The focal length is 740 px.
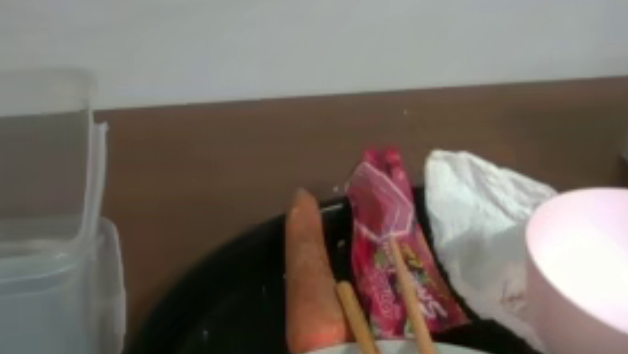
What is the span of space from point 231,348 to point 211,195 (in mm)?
157

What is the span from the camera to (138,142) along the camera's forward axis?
0.563 m

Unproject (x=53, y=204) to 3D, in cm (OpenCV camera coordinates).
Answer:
(-16.1, 1.7, 44.7)

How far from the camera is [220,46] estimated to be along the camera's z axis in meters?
0.613

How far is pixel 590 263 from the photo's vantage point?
40.4cm

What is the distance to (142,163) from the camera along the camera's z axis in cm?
53.3

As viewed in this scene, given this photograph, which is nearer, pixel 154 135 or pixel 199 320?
pixel 199 320

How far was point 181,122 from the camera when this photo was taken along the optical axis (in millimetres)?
595

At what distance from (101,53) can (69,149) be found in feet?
0.623

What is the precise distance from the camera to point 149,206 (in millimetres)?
478

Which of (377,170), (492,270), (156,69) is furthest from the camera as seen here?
(156,69)

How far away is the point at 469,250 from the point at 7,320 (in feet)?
0.848

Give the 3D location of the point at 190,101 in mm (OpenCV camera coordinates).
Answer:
(-106, -64, 628)

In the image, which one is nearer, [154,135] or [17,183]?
[17,183]

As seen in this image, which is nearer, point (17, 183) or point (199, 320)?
point (199, 320)

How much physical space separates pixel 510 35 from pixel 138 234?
39.4 cm

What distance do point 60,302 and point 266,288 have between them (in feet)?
0.524

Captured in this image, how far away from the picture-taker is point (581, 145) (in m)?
0.590

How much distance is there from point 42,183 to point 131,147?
0.409ft

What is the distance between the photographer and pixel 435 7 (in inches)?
25.39

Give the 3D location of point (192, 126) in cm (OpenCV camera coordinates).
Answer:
(-9.8, -4.0, 59.1)

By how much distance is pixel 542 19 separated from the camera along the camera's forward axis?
2.216ft

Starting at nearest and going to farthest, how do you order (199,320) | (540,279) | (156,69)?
(540,279), (199,320), (156,69)
